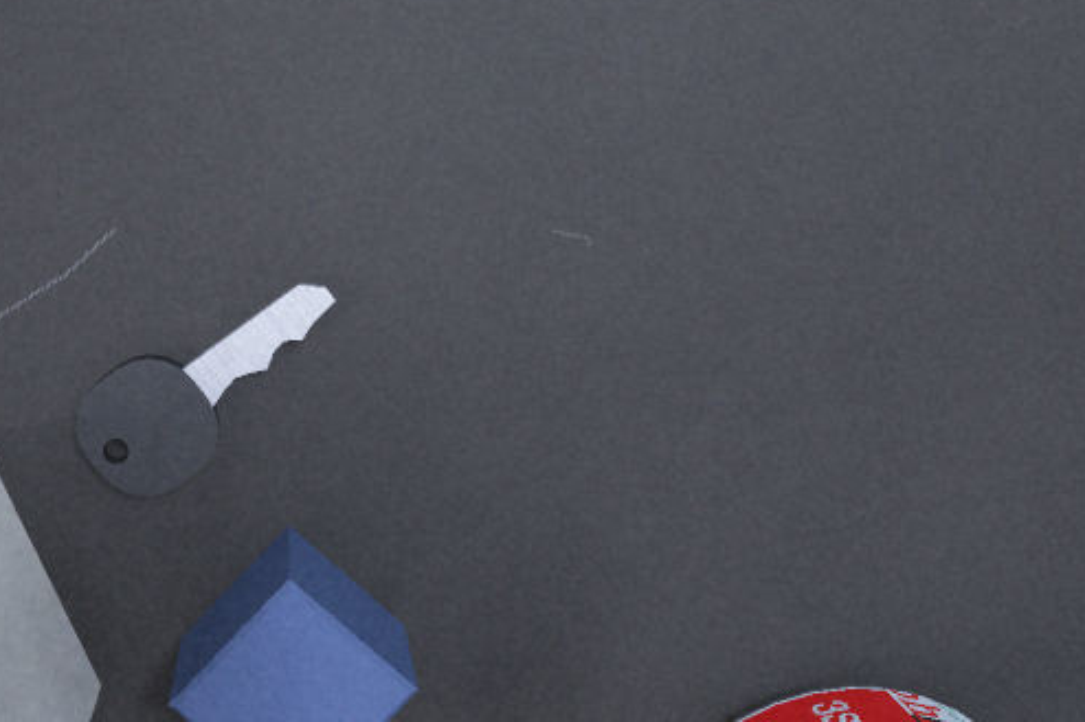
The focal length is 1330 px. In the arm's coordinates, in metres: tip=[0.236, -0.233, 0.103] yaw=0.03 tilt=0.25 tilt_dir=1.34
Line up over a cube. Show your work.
Cube: pixel (293, 648)
Spot straight below the gripper: (331, 364)
Offset right in the picture ≈ -0.008 m
Offset up in the picture ≈ -0.036 m
Picture right, in the arm's axes = (cos(yaw), sin(yaw)) = (cos(0.03), sin(0.03)) = (1.000, 0.030)
Picture up, in the arm's axes = (-sin(yaw), cos(yaw)) = (-0.030, 1.000)
Move = offset right × picture right + offset up × picture up = -0.008 × (1.000, 0.030) + (-0.036) × (-0.030, 1.000) = (-0.007, -0.036) m
Target = tip + move = (0.236, -0.233) + (-0.007, -0.036) = (0.229, -0.269) m
Length of the move = √((-0.007)² + (-0.036)²) = 0.037 m
Lined up to begin with (within 0.02 m)? 0.037 ≥ 0.02, so no
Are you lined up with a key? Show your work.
Key: pixel (183, 398)
Spot straight below the gripper: (331, 364)
Offset right in the picture ≈ -0.023 m
Offset up in the picture ≈ -0.003 m
Picture right, in the arm's axes = (cos(yaw), sin(yaw)) = (cos(0.03), sin(0.03)) = (1.000, 0.030)
Picture up, in the arm's axes = (-sin(yaw), cos(yaw)) = (-0.030, 1.000)
Move = offset right × picture right + offset up × picture up = -0.023 × (1.000, 0.030) + (-0.003) × (-0.030, 1.000) = (-0.023, -0.004) m
Target = tip + move = (0.236, -0.233) + (-0.023, -0.004) = (0.213, -0.237) m
Length of the move = √((-0.023)² + (-0.004)²) = 0.023 m
Lined up (within 0.02 m)? 0.023 ≥ 0.02, so no
